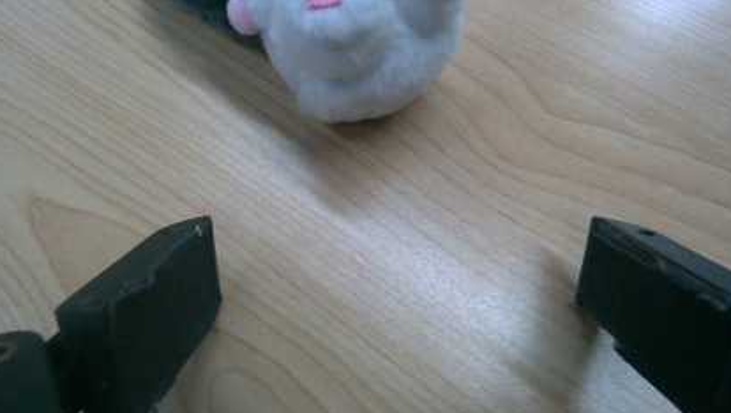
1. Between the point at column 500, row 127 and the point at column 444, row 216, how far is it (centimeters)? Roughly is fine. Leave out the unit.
4
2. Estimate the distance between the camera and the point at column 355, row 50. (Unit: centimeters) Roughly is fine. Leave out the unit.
8
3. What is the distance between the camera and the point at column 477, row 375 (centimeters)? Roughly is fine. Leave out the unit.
9
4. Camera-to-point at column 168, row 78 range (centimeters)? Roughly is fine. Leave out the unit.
13
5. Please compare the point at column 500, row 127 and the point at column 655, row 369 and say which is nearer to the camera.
point at column 655, row 369
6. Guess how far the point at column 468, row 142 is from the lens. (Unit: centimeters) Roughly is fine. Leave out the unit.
12
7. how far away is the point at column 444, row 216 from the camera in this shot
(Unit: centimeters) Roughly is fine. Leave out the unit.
11
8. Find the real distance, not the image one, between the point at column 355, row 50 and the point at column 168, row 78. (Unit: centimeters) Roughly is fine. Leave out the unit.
8
